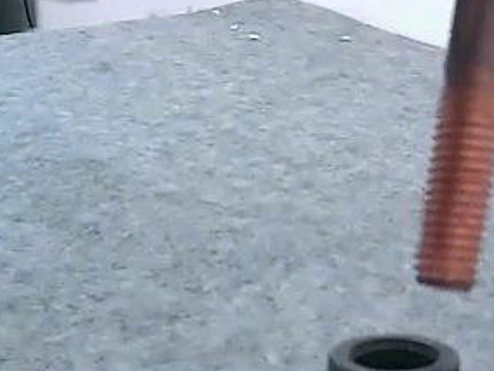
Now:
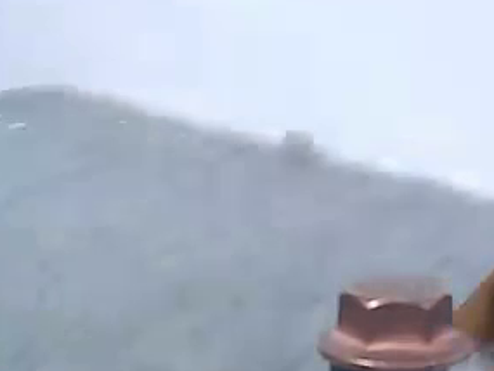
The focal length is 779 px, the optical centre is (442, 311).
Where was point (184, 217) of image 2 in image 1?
[415, 135]
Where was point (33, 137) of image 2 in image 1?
[268, 49]
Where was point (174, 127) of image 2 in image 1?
[396, 45]
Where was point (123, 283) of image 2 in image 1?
[365, 195]
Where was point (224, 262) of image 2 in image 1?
hidden
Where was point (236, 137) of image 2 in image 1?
hidden
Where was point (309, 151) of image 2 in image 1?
out of view
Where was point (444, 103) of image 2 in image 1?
out of view
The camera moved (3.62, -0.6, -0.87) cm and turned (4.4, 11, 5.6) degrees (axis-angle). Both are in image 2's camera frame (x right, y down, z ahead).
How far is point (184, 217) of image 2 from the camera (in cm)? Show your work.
Same point in image 1: (415, 135)
Lens distortion: small
Corrected for the turn = (415, 135) rotated by (-4.4, -11, -5.6) degrees = (249, 204)
Shift in x = 249 - 184 = 65 px
Pixels from centre = 249 - 442 = -193 px
Depth = (focal length * move right - pixels from centre * move ahead) / shift = (779 * 3.62 - (-193) * (-0.87)) / 65 = (2819.98 - 167.91) / 65 = 2652.07 / 65 = 40.8 cm
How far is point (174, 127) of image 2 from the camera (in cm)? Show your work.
Same point in image 1: (396, 45)
Lens distortion: small
Corrected for the turn = (396, 45) rotated by (-4.4, -11, -5.6) degrees = (222, 116)
Shift in x = 222 - 174 = 48 px
Pixels from centre = 222 - 442 = -220 px
Depth = (focal length * move right - pixels from centre * move ahead) / shift = (779 * 3.62 - (-220) * (-0.87)) / 48 = (2819.98 - 191.4) / 48 = 2628.58 / 48 = 54.8 cm
